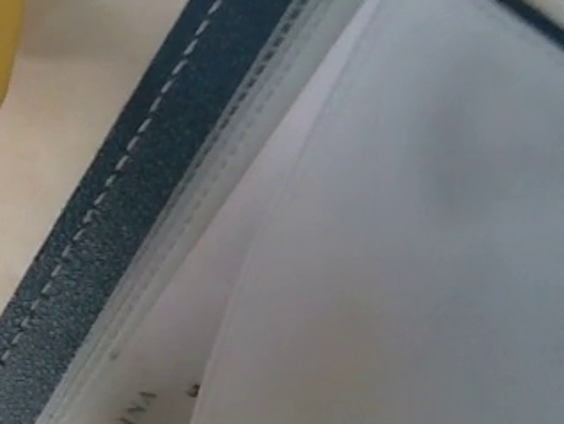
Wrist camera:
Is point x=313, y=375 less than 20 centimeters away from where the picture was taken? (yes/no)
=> yes
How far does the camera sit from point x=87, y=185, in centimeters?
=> 10.3 centimeters or so.
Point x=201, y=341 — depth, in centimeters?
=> Roughly 10.0 centimeters from the viewpoint.
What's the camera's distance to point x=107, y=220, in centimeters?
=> Point x=107, y=220 sits about 10.3 centimeters away.
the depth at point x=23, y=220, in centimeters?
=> Depth: 10.2 centimeters.
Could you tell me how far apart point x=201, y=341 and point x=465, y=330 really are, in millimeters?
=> Somewhere around 38 millimeters.
